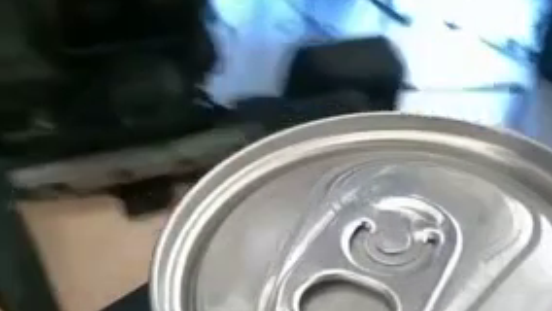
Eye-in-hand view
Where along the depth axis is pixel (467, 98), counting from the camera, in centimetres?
Around 331.9 cm
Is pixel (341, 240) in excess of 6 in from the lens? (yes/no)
No
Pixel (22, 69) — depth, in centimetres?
Around 20.8 cm
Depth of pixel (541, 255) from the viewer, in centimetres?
Around 7.5 cm
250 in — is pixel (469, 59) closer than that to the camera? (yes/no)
Yes
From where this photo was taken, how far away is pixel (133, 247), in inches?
Around 21.9 in
